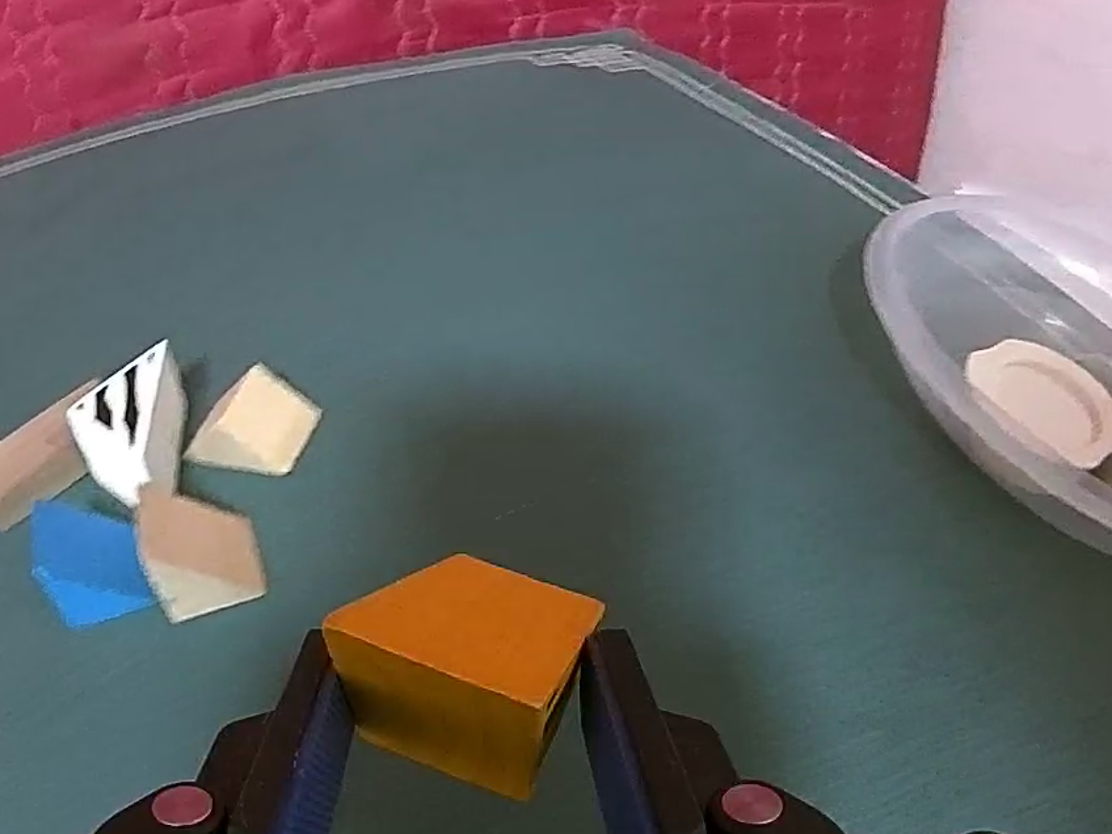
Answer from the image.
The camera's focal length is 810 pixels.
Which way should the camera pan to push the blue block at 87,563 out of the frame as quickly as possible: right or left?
right
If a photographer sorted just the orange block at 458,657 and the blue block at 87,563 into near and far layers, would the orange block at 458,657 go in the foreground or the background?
the foreground
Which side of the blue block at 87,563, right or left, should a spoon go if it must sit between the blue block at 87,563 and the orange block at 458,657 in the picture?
right
